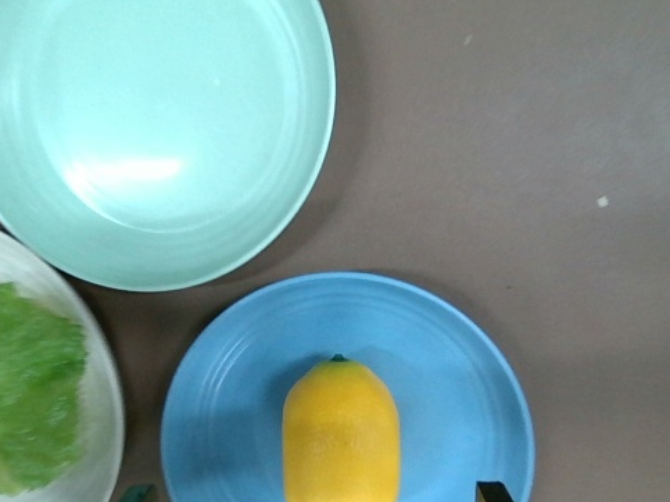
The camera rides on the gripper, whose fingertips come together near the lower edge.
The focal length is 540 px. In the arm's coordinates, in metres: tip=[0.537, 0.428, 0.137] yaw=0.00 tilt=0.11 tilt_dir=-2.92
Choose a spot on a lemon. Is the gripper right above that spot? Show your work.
Lemon: at (341, 461)
Spot straight below the gripper: (346, 404)
Offset right in the picture ≈ -0.001 m
Offset up in the picture ≈ -0.024 m
Picture right, in the arm's axes = (cos(yaw), sin(yaw)) = (cos(0.00), sin(0.00)) = (1.000, 0.000)
Picture up, in the arm's axes = (-sin(yaw), cos(yaw)) = (0.000, 1.000)
Move = offset right × picture right + offset up × picture up = -0.001 × (1.000, 0.000) + (-0.024) × (0.000, 1.000) = (-0.001, -0.024) m
New position = tip + move = (0.537, 0.428) + (-0.001, -0.024) = (0.536, 0.404) m
Length of the move = √((-0.001)² + (-0.024)²) = 0.024 m
Lined up (within 0.02 m)? 0.024 ≥ 0.02, so no
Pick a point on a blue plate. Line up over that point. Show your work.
Blue plate: at (465, 419)
Spot straight below the gripper: (346, 404)
Offset right in the picture ≈ 0.059 m
Offset up in the picture ≈ -0.022 m
Picture right, in the arm's axes = (cos(yaw), sin(yaw)) = (cos(0.00), sin(0.00)) = (1.000, 0.000)
Picture up, in the arm's axes = (-sin(yaw), cos(yaw)) = (0.000, 1.000)
Move = offset right × picture right + offset up × picture up = 0.059 × (1.000, 0.000) + (-0.022) × (0.000, 1.000) = (0.059, -0.022) m
New position = tip + move = (0.537, 0.428) + (0.059, -0.022) = (0.596, 0.406) m
Length of the move = √(0.059² + (-0.022)²) = 0.063 m
Lined up to begin with (within 0.02 m)? 0.063 ≥ 0.02, so no
